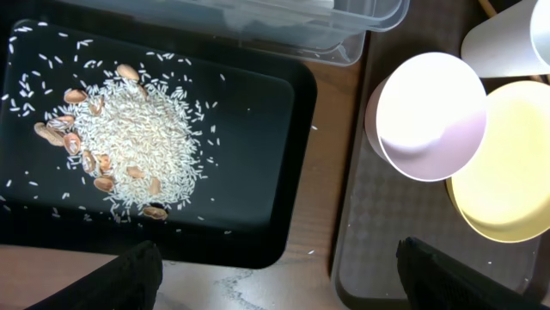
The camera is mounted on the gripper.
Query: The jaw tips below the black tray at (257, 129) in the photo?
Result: yes
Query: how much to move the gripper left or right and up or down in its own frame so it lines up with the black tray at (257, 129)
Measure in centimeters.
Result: 1.9 cm to the left, then 2.6 cm down
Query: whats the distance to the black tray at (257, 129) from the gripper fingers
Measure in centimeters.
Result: 19.2 cm
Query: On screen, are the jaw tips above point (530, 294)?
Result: yes
